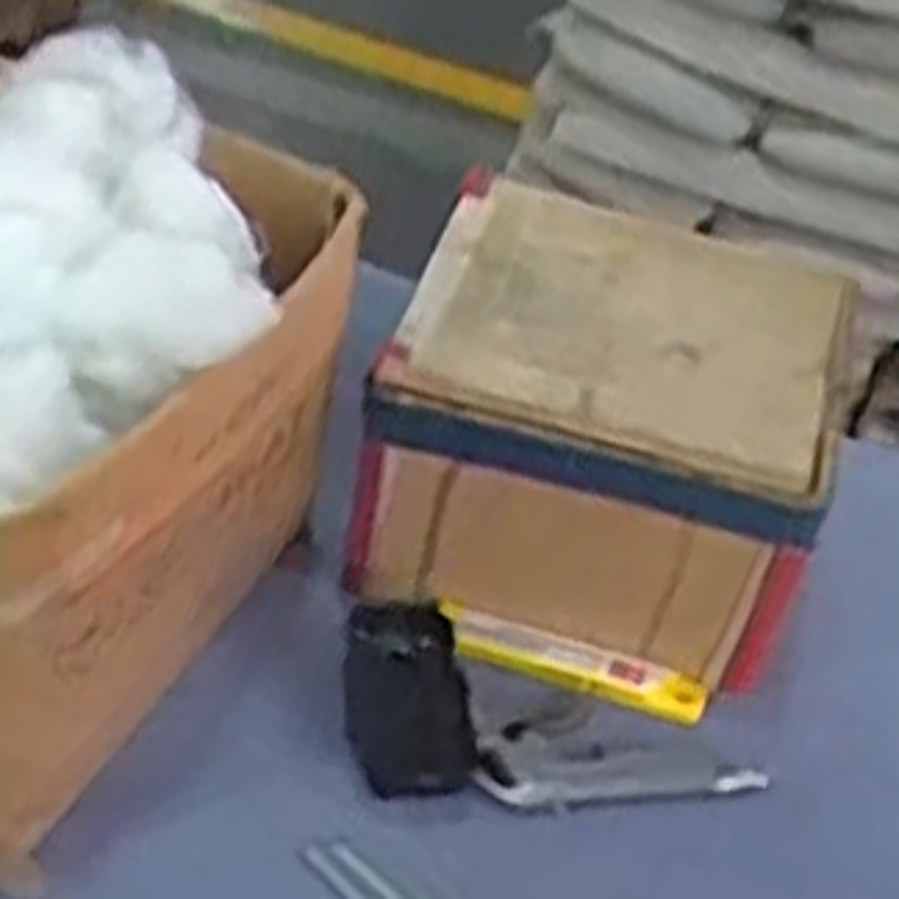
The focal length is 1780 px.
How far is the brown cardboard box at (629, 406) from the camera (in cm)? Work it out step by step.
Endpoints: (366, 376), (830, 503)
Real size ≈ 24.3 cm
Size in the image = sqrt((830 - 366)^2 + (503 - 376)^2) = 481 px
Distance = focal length * real size / size in the image = 1780 * 24.3 / 481 = 89.9 cm
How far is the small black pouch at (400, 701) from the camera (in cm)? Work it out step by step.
Endpoints: (403, 601), (414, 796)
Real size ≈ 9.1 cm
Size in the image = sqrt((414 - 403)^2 + (796 - 601)^2) = 195 px
Distance = focal length * real size / size in the image = 1780 * 9.1 / 195 = 83.1 cm
